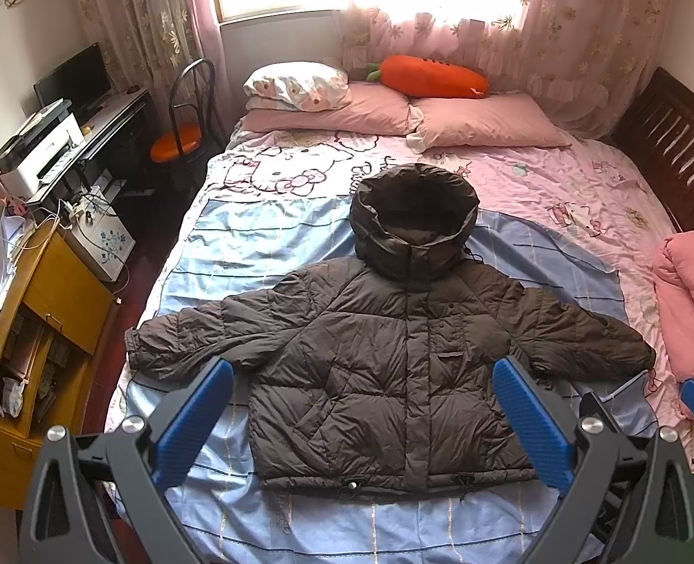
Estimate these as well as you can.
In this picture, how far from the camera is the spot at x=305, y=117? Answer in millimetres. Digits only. 981
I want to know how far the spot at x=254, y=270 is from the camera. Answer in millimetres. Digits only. 716
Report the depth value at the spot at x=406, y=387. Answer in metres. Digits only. 0.548
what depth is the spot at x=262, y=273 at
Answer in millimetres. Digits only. 711
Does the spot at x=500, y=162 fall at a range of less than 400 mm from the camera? no
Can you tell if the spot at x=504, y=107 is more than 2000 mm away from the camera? no
